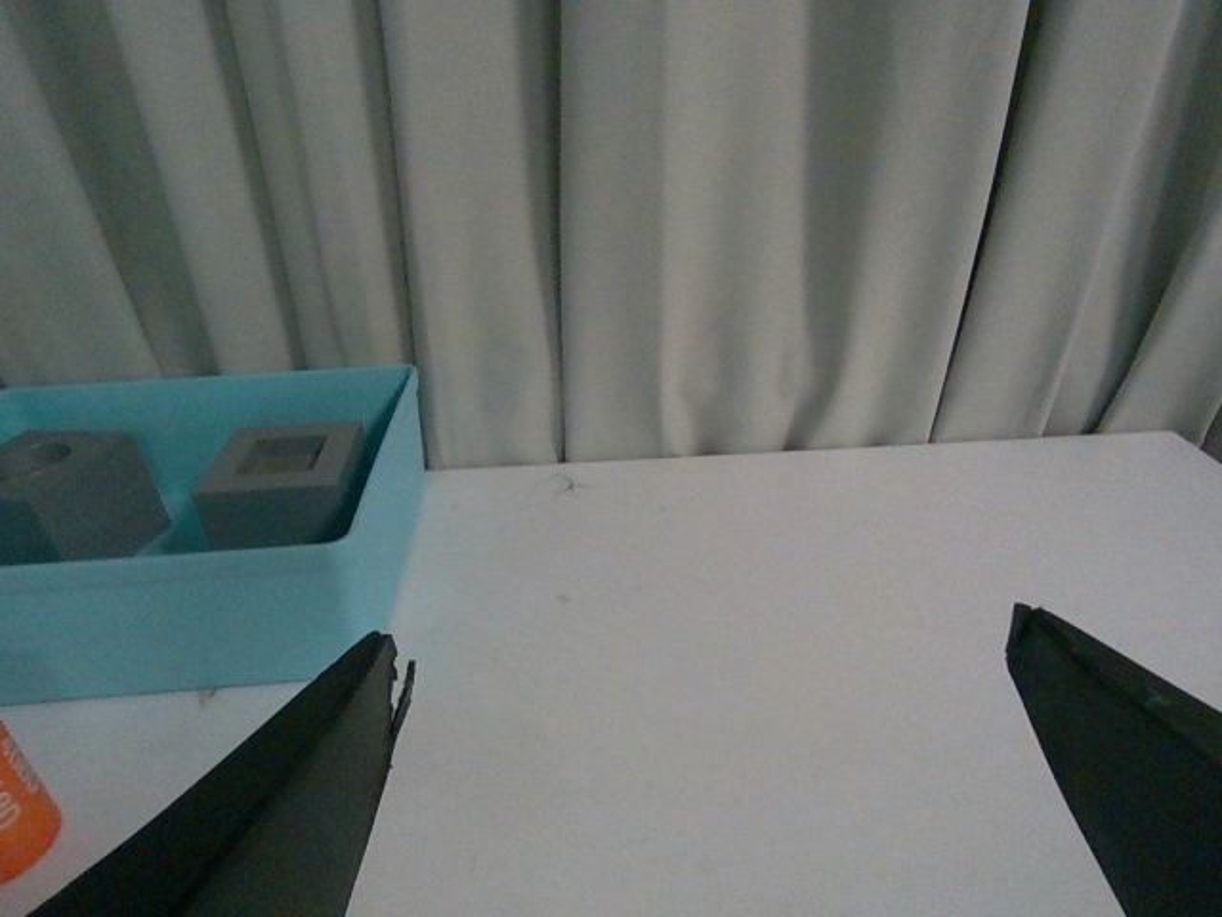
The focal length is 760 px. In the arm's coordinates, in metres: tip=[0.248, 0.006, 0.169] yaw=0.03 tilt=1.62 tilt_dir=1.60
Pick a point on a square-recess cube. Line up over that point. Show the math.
Square-recess cube: at (277, 486)
Spot straight below the gripper: below the image
Gap right in the image: about -0.226 m
Gap up in the image: about 0.336 m
Image right, in the arm's axes = (cos(yaw), sin(yaw)) = (cos(0.03), sin(0.03)) = (1.000, 0.030)
Image up, in the arm's axes = (-sin(yaw), cos(yaw)) = (-0.030, 1.000)
Move = gap right * image right + gap up * image up = -0.226 * (1.000, 0.030) + 0.336 * (-0.030, 1.000) = (-0.236, 0.329) m
Target = tip + move = (0.248, 0.006) + (-0.236, 0.329) = (0.012, 0.335) m
Distance to move = sqrt((-0.236)^2 + 0.329^2) = 0.405 m
Lined up before the move (within 0.02 m)? 0.405 >= 0.02, so no
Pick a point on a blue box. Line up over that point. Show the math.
Blue box: at (159, 644)
Spot straight below the gripper: below the image
Gap right in the image: about -0.271 m
Gap up in the image: about 0.248 m
Image right, in the arm's axes = (cos(yaw), sin(yaw)) = (cos(0.03), sin(0.03)) = (1.000, 0.030)
Image up, in the arm's axes = (-sin(yaw), cos(yaw)) = (-0.030, 1.000)
Move = gap right * image right + gap up * image up = -0.271 * (1.000, 0.030) + 0.248 * (-0.030, 1.000) = (-0.278, 0.240) m
Target = tip + move = (0.248, 0.006) + (-0.278, 0.240) = (-0.030, 0.246) m
Distance to move = sqrt((-0.278)^2 + 0.240^2) = 0.367 m
Lined up before the move (within 0.02 m)? 0.367 >= 0.02, so no
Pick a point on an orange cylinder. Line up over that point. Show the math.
Orange cylinder: at (31, 820)
Spot straight below the gripper: below the image
Gap right in the image: about -0.285 m
Gap up in the image: about 0.153 m
Image right, in the arm's axes = (cos(yaw), sin(yaw)) = (cos(0.03), sin(0.03)) = (1.000, 0.030)
Image up, in the arm's axes = (-sin(yaw), cos(yaw)) = (-0.030, 1.000)
Move = gap right * image right + gap up * image up = -0.285 * (1.000, 0.030) + 0.153 * (-0.030, 1.000) = (-0.290, 0.144) m
Target = tip + move = (0.248, 0.006) + (-0.290, 0.144) = (-0.042, 0.150) m
Distance to move = sqrt((-0.290)^2 + 0.144^2) = 0.324 m
Lined up before the move (within 0.02 m)? 0.324 >= 0.02, so no
